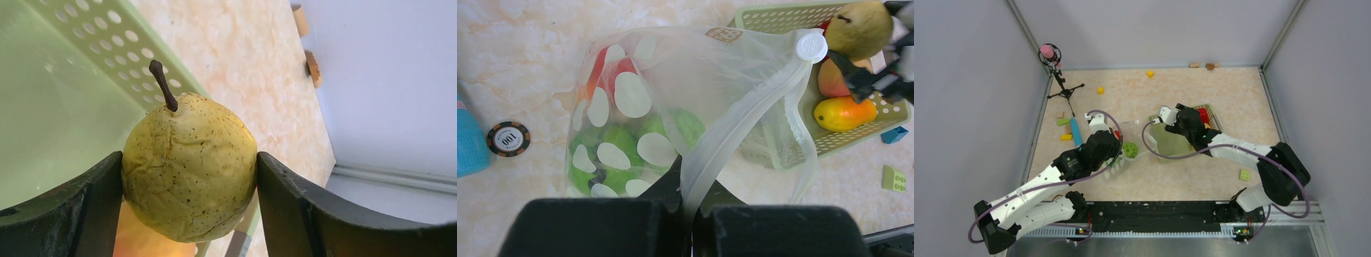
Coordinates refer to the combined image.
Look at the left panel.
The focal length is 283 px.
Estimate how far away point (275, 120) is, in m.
0.44
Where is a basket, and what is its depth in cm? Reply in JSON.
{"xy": [20, 91], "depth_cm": 19.3}
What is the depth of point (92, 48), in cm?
20.8
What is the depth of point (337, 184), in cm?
66.1
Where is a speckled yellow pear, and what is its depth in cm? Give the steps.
Pixel: (190, 166)
Opposite edges: (168, 238), (210, 100)
Span in the image = √((210 - 168)² + (238 - 100)²) = 144 px
True span ≈ 6.4 cm
Distance from the camera = focal length × true span / span in the image = 283 × 6.4 / 144 = 12.6 cm
